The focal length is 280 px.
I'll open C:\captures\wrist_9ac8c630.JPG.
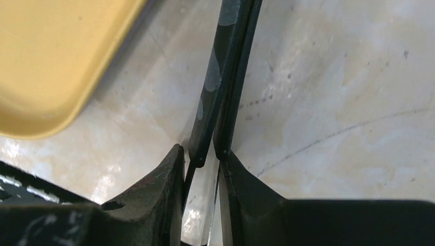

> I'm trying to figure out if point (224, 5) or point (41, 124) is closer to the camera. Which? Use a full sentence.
Out of point (224, 5) and point (41, 124), closest to the camera is point (224, 5).
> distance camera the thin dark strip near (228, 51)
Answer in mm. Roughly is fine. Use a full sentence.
From where the picture was taken, the thin dark strip near (228, 51) is about 123 millimeters away.
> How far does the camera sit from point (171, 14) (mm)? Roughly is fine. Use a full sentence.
The distance from the camera to point (171, 14) is 124 millimeters.
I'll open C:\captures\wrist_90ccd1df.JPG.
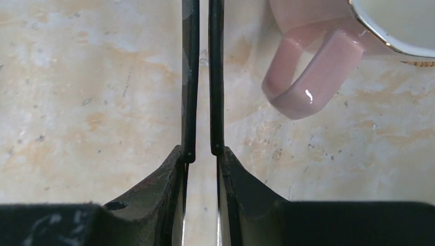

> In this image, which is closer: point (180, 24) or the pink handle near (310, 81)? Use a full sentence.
For point (180, 24) versus the pink handle near (310, 81), closer to the camera is the pink handle near (310, 81).
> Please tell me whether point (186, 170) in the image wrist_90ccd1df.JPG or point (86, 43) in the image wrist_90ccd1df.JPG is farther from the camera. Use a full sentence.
Given point (186, 170) in the image wrist_90ccd1df.JPG and point (86, 43) in the image wrist_90ccd1df.JPG, the farther one from the lens is point (86, 43) in the image wrist_90ccd1df.JPG.
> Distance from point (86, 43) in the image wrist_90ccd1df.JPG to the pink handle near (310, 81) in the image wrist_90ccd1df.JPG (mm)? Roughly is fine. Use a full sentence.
In the real scene, the pink handle near (310, 81) in the image wrist_90ccd1df.JPG and point (86, 43) in the image wrist_90ccd1df.JPG are separated by 155 millimeters, point to point.
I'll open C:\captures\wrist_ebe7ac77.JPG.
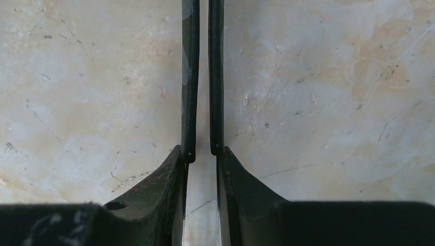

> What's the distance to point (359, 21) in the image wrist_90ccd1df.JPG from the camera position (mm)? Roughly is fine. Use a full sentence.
Point (359, 21) in the image wrist_90ccd1df.JPG is at a depth of 81 millimeters.
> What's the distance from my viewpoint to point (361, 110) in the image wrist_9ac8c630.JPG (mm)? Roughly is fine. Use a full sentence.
From the lens, point (361, 110) in the image wrist_9ac8c630.JPG is about 141 millimeters away.
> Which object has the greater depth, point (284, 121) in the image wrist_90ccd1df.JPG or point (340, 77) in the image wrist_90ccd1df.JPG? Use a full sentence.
Of the two, point (284, 121) in the image wrist_90ccd1df.JPG and point (340, 77) in the image wrist_90ccd1df.JPG, the farther is point (284, 121) in the image wrist_90ccd1df.JPG.
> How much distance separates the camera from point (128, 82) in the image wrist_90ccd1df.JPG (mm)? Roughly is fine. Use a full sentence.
Measured from the camera, point (128, 82) in the image wrist_90ccd1df.JPG is 193 millimeters away.
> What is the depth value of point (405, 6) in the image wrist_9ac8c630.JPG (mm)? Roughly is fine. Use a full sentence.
The distance from the camera to point (405, 6) in the image wrist_9ac8c630.JPG is 121 millimeters.
